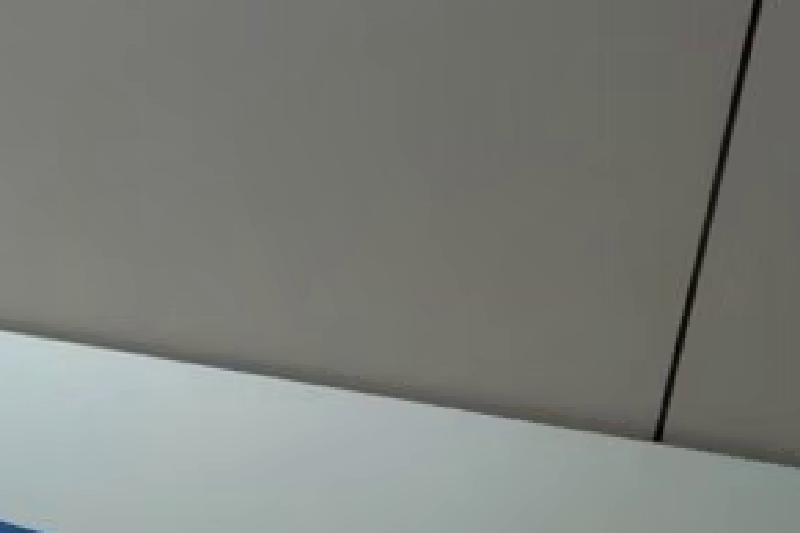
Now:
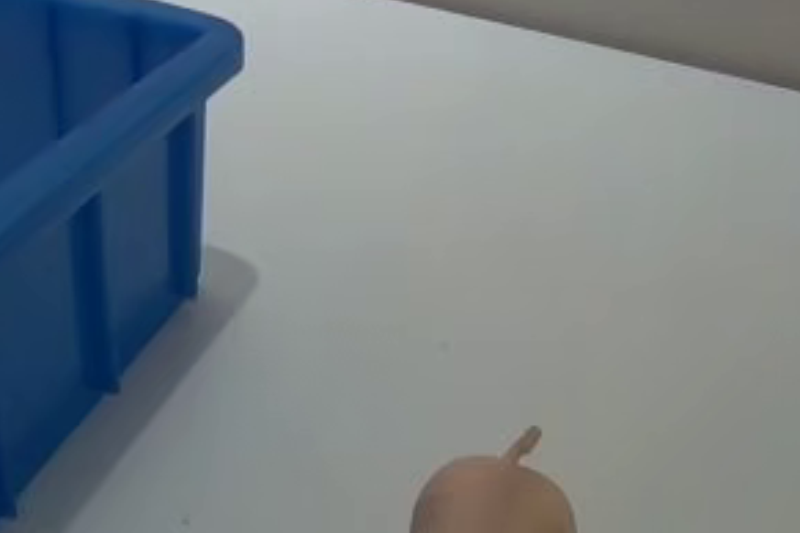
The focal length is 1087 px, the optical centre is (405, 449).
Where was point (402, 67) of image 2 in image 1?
[251, 454]
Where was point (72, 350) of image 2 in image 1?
out of view
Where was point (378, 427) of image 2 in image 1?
out of view
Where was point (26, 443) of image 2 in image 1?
out of view
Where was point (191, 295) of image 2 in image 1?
out of view
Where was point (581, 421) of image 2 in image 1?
out of view
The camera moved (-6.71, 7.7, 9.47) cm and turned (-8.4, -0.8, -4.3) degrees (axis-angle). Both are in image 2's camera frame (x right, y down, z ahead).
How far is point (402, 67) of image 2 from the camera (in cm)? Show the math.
In image 1: (251, 454)
Lens distortion: small
Without the rotation = (251, 454) rotated by (8.4, 0.8, 4.3) degrees = (271, 283)
Parallax in y = 283 - 67 = 216 px
Pixels from centre = 283 - 449 = -166 px
Depth = (focal length · move down - pixels from centre · move ahead) / parallax = (1087 · 7.7 - (-166) · 9.47) / 216 = (8369.9 - (-1572.02)) / 216 = 9941.92 / 216 = 46.0 cm
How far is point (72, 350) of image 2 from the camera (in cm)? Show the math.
In image 1: out of view, so can't triangulate
Depth by eye ≈ 24.4 cm
